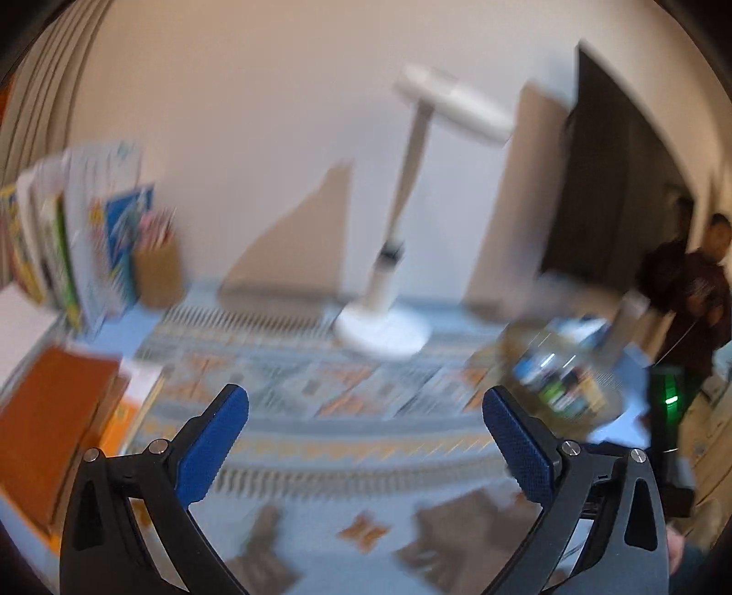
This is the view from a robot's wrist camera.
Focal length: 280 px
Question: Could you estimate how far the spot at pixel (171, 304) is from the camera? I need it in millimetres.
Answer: The distance from the camera to the spot at pixel (171, 304) is 424 mm.

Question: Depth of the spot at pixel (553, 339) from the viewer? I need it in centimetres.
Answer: Looking through the camera, the spot at pixel (553, 339) is about 46.6 cm away.

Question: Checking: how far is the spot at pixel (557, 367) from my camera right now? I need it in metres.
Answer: Seen from the camera, the spot at pixel (557, 367) lies at a depth of 0.457 m.

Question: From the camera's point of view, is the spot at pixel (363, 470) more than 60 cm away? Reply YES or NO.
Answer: NO.

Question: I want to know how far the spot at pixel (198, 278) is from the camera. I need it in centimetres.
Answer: From the viewpoint of this photo, the spot at pixel (198, 278) is 49.5 cm away.

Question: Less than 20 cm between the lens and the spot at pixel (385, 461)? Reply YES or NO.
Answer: NO.

